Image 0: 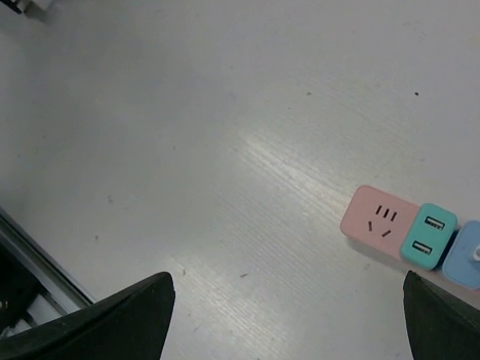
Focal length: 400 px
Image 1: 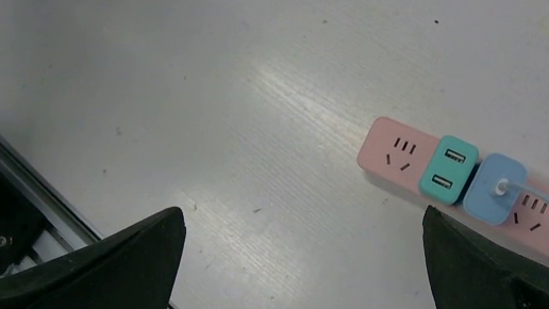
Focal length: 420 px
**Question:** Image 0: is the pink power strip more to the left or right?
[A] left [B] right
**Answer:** B

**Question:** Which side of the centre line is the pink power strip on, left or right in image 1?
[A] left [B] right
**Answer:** B

